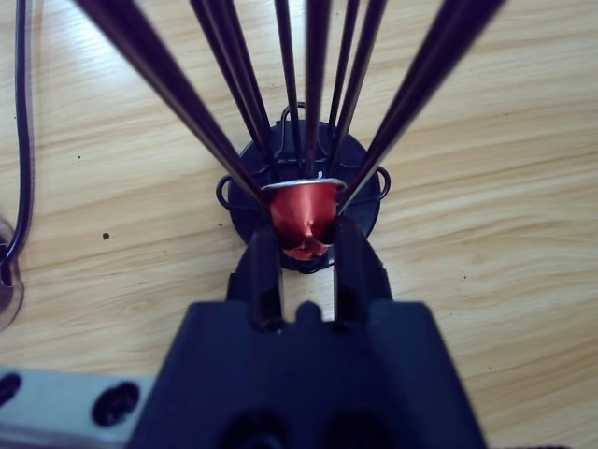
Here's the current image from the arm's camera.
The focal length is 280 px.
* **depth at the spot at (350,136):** 8 inches
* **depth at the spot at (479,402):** 8 inches
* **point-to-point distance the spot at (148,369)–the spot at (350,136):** 9 inches
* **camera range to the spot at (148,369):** 8 inches
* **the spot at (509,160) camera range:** 8 inches
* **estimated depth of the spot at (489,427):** 8 inches
